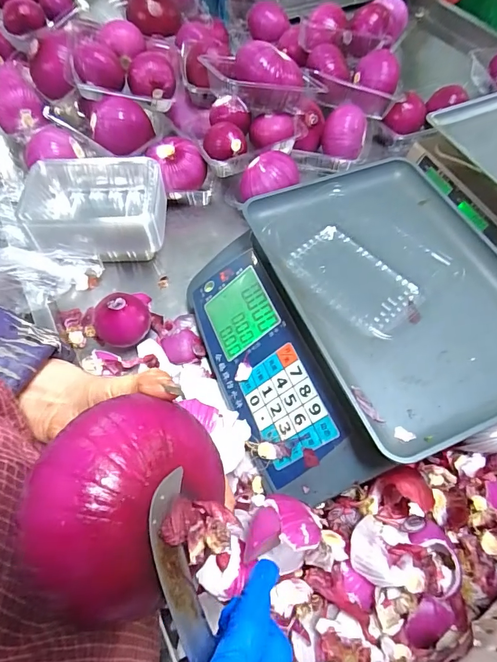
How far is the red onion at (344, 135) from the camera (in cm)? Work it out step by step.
Edges: (346, 103), (346, 160)
Physical span ≈ 9.7 cm
Span in pixels = 160 − 103 = 57 px
Focal length ≈ 390 px
Depth = focal length × physical span / span in pixels = 390 × 9.7 / 57 = 66.4 cm
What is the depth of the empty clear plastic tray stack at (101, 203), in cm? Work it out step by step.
Edges: (17, 209), (166, 209)
Physical span ≈ 22.1 cm
Span in pixels = 166 − 17 = 149 px
Depth = focal length × physical span / span in pixels = 390 × 22.1 / 149 = 57.8 cm
